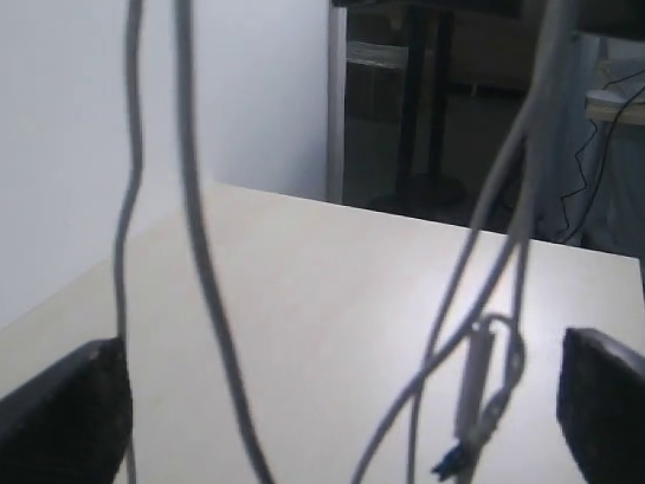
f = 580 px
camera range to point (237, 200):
1009mm
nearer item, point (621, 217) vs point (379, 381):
point (379, 381)
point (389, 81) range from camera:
3423mm
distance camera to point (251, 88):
1091mm
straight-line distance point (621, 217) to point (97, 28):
1818mm
